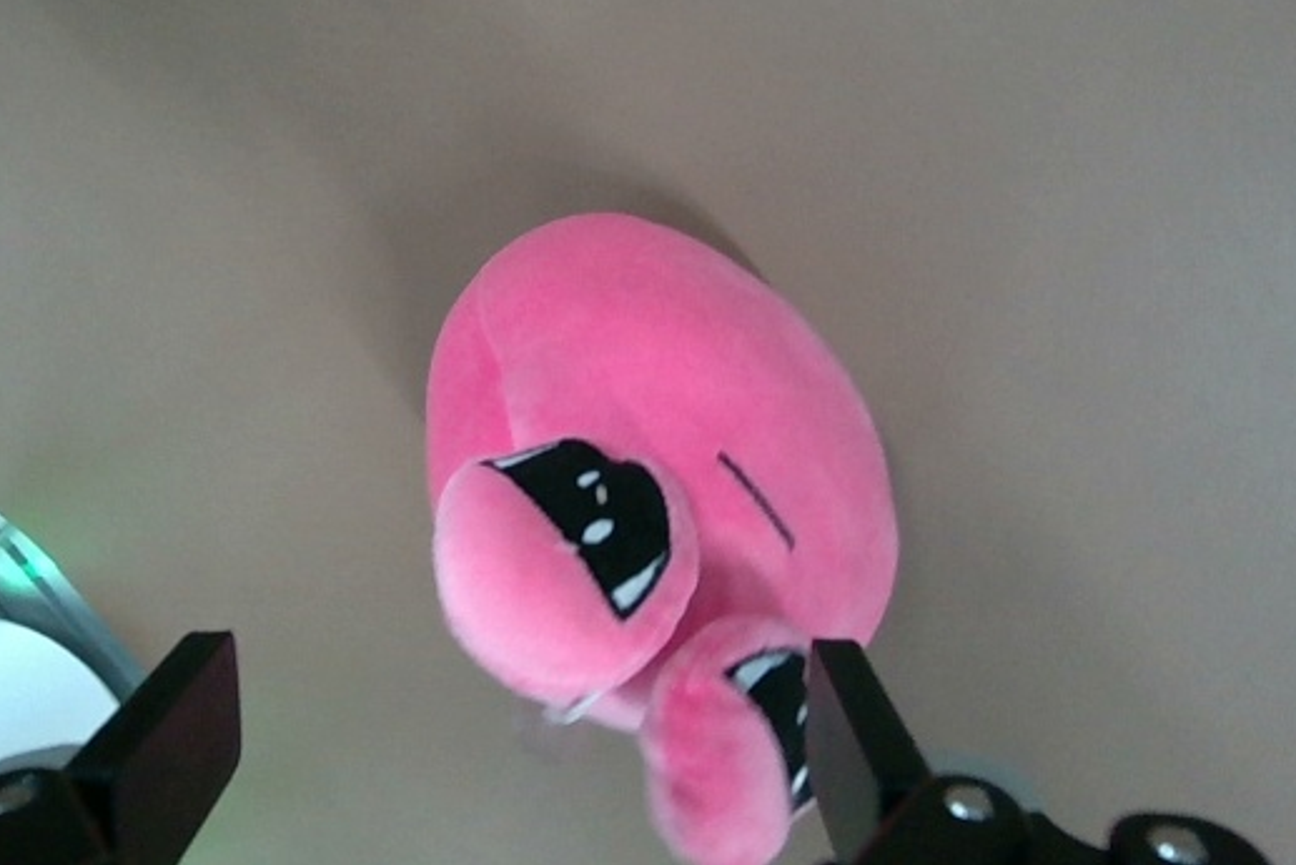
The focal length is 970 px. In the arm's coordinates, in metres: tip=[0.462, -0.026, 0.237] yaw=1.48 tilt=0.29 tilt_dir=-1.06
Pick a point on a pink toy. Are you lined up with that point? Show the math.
Pink toy: at (660, 492)
Where the gripper would land: (612, 497)
Error right in the picture ≈ 0.009 m
Error up in the picture ≈ -0.003 m
Picture right, in the arm's axes = (cos(yaw), sin(yaw)) = (cos(1.48), sin(1.48)) = (0.091, 0.996)
Picture up, in the arm's axes = (-sin(yaw), cos(yaw)) = (-0.996, 0.091)
Move = error right * picture right + error up * picture up = 0.009 * (0.091, 0.996) + (-0.003) * (-0.996, 0.091) = (0.004, 0.009) m
Target = tip + move = (0.462, -0.026) + (0.004, 0.009) = (0.466, -0.017) m
Length of the move = sqrt(0.004^2 + 0.009^2) = 0.010 m
Lined up (within 0.02 m)? 0.010 < 0.02, so yes
